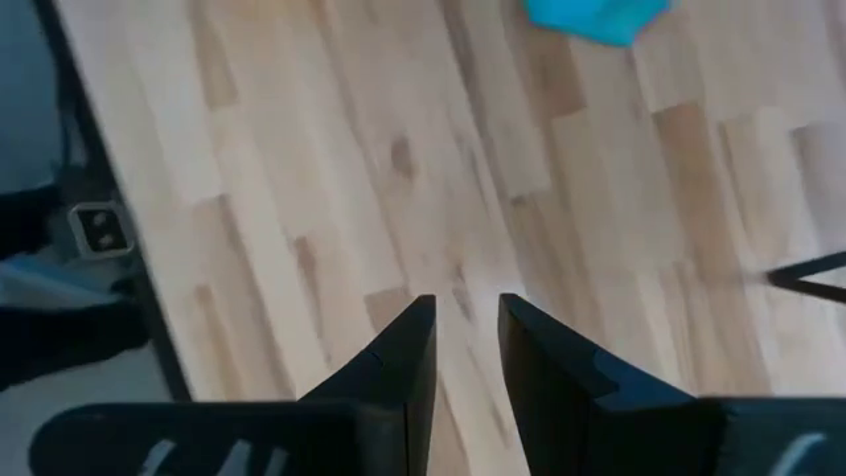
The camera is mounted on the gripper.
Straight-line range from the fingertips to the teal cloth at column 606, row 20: 303 mm.
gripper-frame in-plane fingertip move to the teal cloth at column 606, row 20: Right 120 mm, up 97 mm.
